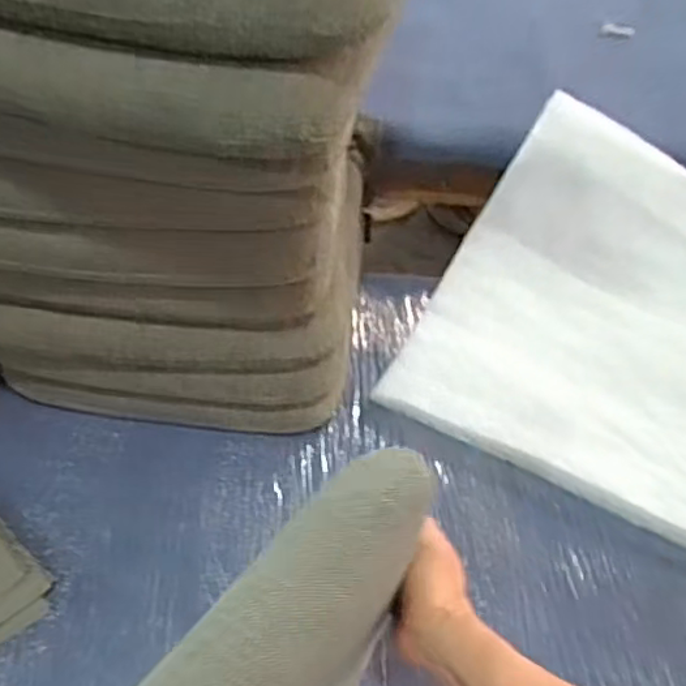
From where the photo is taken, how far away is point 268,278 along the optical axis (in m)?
0.765

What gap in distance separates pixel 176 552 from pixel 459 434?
0.387 metres

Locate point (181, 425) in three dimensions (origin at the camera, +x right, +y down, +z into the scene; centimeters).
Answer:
(-21.3, 11.5, 95.4)

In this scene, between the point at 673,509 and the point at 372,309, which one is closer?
the point at 673,509

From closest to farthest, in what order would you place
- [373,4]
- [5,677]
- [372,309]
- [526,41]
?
[373,4], [5,677], [372,309], [526,41]

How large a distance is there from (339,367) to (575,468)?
0.317 meters

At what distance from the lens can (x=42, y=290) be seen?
770 mm

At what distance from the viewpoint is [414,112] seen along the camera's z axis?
112.8 cm

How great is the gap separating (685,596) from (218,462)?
0.585 meters

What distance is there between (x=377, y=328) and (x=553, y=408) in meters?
0.270

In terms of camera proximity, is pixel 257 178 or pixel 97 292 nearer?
pixel 257 178

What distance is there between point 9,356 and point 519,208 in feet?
2.318

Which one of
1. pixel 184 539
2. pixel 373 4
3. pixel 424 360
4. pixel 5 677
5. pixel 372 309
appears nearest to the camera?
pixel 373 4

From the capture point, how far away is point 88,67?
556mm

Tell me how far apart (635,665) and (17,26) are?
32.21 inches

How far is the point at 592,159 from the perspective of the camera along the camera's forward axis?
1093 millimetres

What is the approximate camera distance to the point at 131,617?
775 mm

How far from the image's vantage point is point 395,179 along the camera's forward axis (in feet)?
3.699

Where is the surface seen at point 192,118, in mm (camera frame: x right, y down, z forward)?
(-108, -147, 562)

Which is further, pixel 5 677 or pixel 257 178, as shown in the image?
pixel 5 677

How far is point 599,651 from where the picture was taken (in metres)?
0.790

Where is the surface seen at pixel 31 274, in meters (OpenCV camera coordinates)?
(-0.312, -0.060, 0.752)

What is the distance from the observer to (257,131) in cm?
55.7
